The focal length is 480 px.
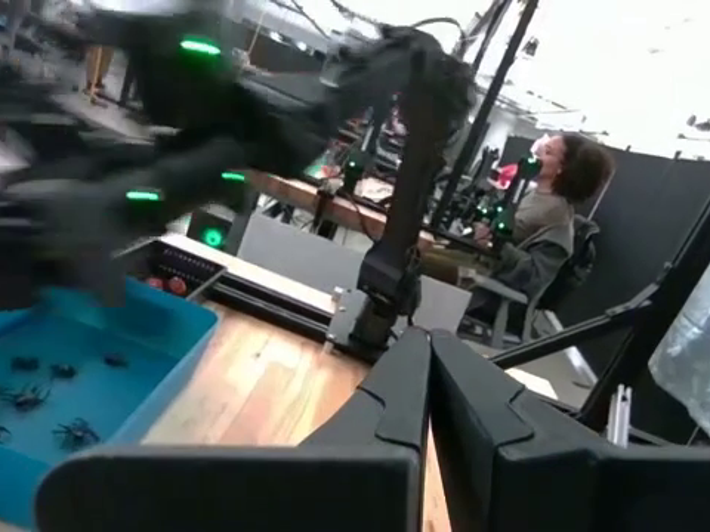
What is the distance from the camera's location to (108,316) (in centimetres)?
55.0

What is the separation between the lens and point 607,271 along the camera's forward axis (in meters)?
3.335

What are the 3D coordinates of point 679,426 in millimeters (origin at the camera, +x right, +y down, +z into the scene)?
(1638, 811, 2279)

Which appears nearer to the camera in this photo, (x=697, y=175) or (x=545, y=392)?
(x=545, y=392)

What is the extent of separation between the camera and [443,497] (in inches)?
19.17

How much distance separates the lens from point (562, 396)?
0.774 m

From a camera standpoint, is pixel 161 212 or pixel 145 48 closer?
pixel 145 48

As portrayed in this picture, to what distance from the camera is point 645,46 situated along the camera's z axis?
13.203 ft

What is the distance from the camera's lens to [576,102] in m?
4.498

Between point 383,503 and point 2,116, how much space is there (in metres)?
0.289

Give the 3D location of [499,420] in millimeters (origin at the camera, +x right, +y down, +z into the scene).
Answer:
(19, 21, 62)

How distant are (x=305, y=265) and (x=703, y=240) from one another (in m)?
1.202

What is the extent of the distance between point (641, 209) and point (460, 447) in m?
3.805

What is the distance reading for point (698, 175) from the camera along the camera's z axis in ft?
9.332

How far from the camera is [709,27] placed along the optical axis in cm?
359.3

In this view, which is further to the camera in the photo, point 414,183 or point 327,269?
point 327,269

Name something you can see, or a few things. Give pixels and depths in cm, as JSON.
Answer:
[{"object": "blue bin", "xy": [61, 368], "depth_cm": 46.5}]

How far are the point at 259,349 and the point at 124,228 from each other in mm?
373
